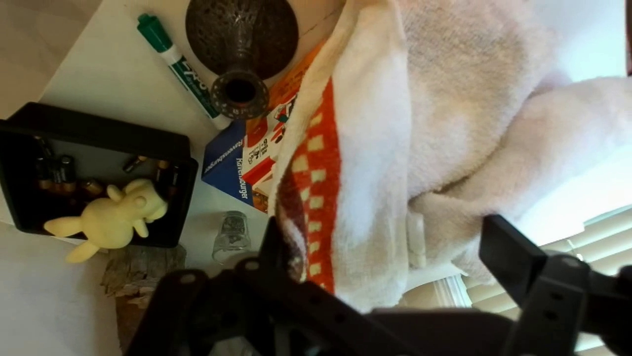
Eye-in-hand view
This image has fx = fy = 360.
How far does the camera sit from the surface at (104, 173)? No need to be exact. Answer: approximately 405 mm
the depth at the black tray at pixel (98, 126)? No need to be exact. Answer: approximately 340 mm
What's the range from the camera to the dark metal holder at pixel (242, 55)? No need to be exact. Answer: approximately 276 mm
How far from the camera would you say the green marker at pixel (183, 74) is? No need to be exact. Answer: approximately 313 mm
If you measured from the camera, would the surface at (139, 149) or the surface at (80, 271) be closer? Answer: the surface at (139, 149)
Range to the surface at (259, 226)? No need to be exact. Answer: approximately 526 mm
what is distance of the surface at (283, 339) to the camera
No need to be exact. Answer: approximately 96 mm
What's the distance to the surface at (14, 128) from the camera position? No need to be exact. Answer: approximately 300 mm
